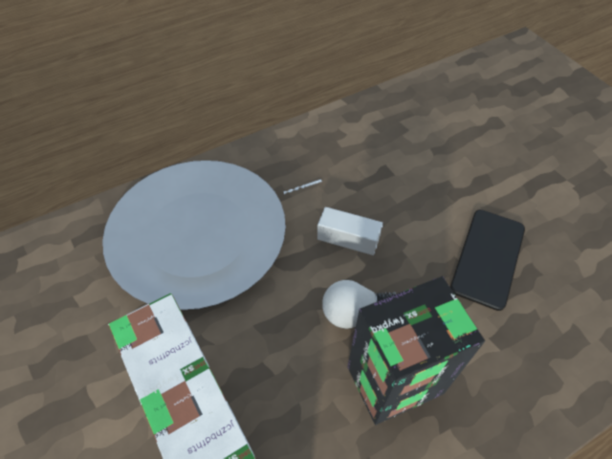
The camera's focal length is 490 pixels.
Along the camera's viewing axis, the box near <410, 348> is 41.5 centimetres out.
The point at <288, 264> appears at a camera distance of 64.5 centimetres.
From where the picture was taken, the block near <349, 230> is about 63.2 centimetres away.
The bulb near <348, 302> sits 55.3 centimetres from the camera.
For the point at <297, 411> versus the point at <94, 249>, the deeper object is the point at <94, 249>.
From the lens, the plate near <194, 233> is about 66.8 centimetres away.
